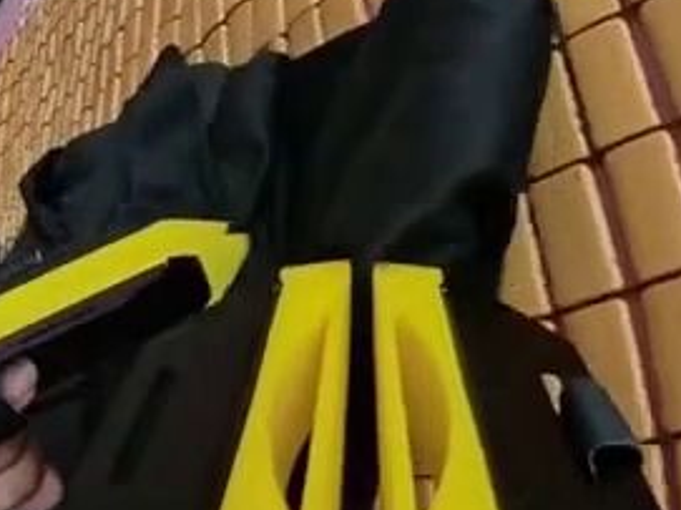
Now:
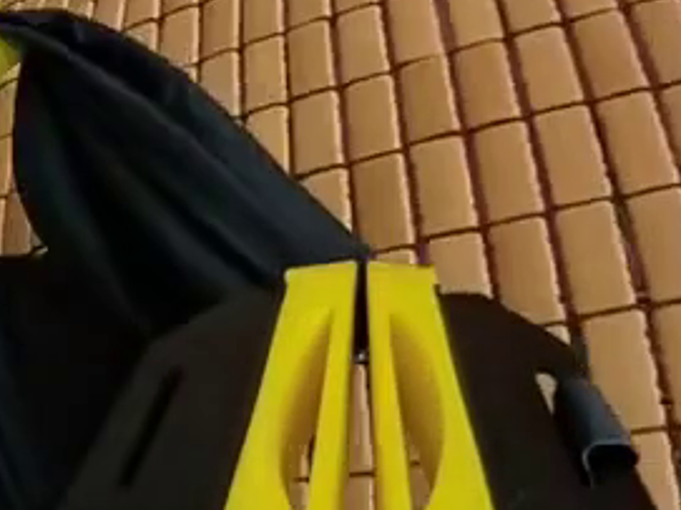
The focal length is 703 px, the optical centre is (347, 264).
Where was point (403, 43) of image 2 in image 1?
out of view
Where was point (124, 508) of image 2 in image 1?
on the gripper
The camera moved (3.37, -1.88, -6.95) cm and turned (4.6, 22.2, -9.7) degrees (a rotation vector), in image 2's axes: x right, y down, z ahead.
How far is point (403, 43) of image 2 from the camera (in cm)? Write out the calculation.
Same point in image 1: out of view, so can't triangulate
Depth ≈ 29.3 cm
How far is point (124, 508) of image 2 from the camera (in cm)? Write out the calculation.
Same point in image 1: it moves with the camera, so can't triangulate
Depth ≈ 7.6 cm
